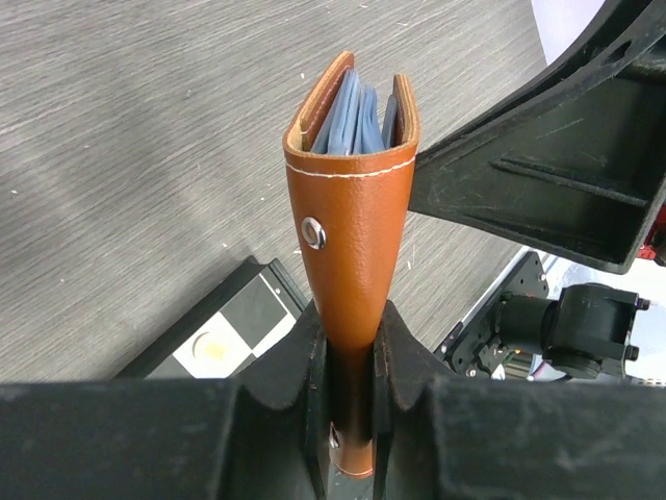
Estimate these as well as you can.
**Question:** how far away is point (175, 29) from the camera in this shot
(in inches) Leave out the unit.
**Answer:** 11.6

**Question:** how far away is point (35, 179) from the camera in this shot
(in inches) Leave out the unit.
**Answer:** 10.0

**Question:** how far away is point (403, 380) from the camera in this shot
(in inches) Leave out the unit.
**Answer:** 3.1

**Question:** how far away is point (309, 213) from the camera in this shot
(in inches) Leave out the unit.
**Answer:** 3.4

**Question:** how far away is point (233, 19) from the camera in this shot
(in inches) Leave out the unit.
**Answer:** 12.5

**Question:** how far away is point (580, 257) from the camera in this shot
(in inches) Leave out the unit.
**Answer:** 5.7

